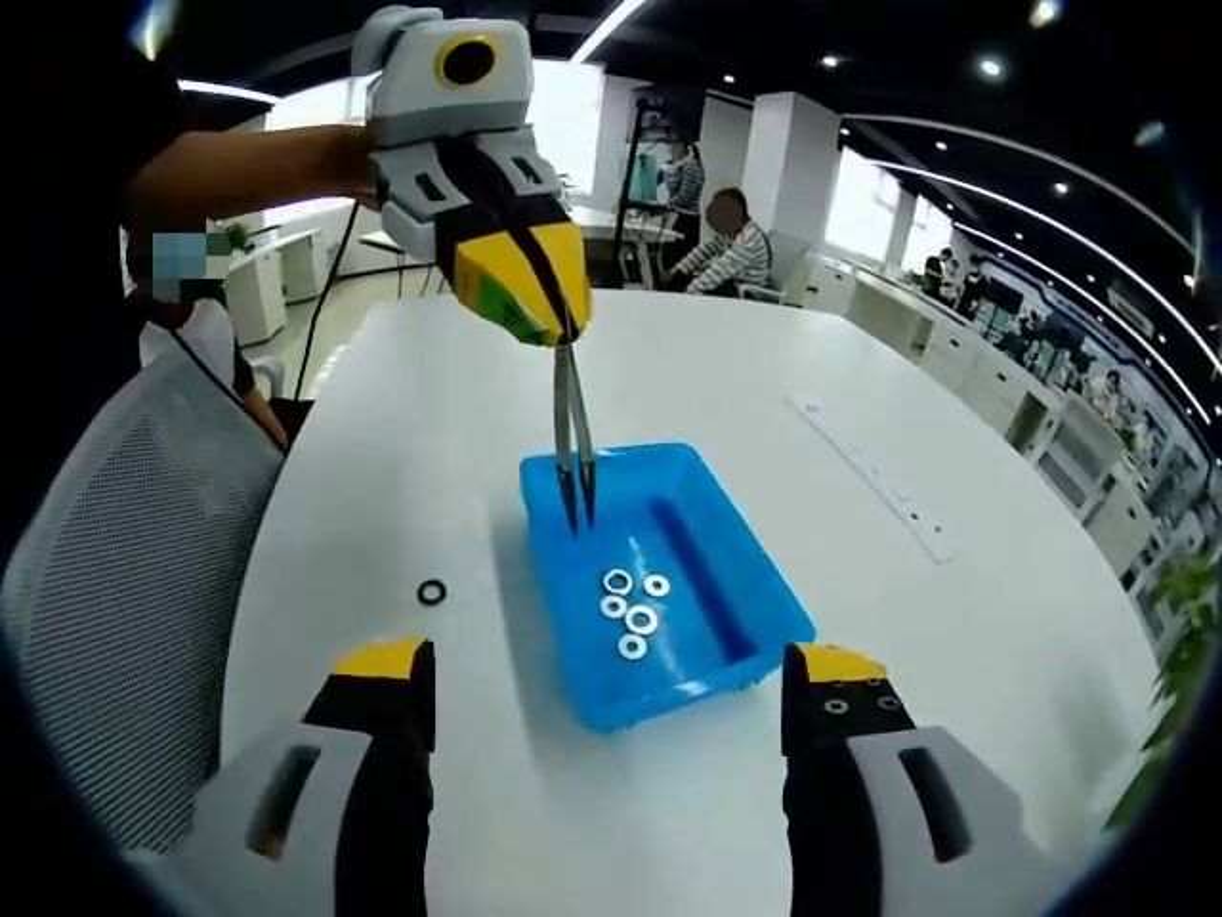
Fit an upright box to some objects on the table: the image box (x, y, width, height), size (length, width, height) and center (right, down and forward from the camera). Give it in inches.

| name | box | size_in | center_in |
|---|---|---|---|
| blue plastic tray | [521, 443, 294, 289] | [6.7, 4.9, 2.1] | [0.8, 2.6, 8.9] |

